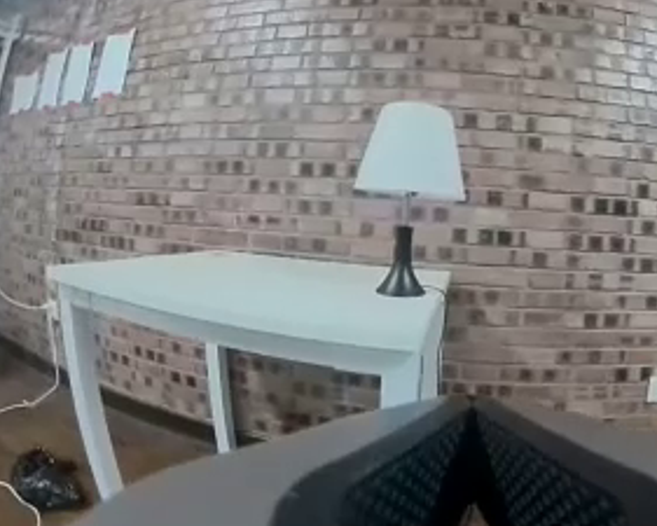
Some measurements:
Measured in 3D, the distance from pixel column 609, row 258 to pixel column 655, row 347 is 36 centimeters.
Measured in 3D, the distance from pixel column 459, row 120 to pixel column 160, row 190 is 114 centimeters.
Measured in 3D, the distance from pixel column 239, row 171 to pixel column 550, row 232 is 105 centimeters.
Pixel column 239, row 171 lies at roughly 126 centimeters from the camera.
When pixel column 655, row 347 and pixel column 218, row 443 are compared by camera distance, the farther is pixel column 218, row 443.
